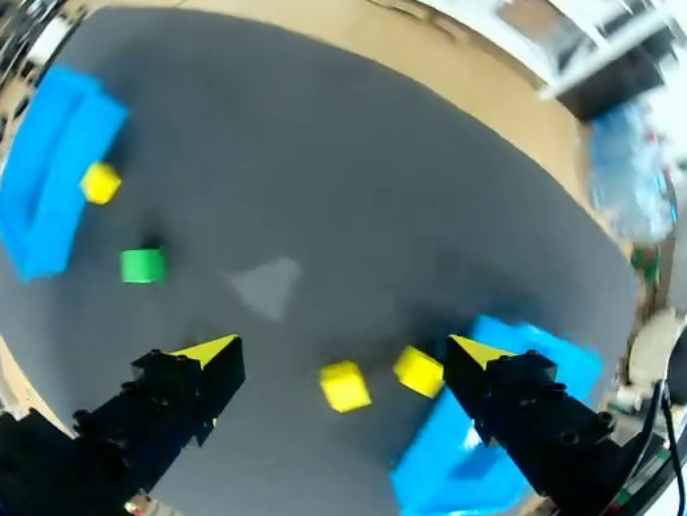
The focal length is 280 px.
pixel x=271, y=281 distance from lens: 24 centimetres
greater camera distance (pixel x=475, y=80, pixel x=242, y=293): Pixel x=475, y=80
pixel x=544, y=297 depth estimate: 26 centimetres
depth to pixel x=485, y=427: 6 centimetres
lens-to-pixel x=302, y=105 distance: 24 centimetres
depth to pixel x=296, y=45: 24 centimetres
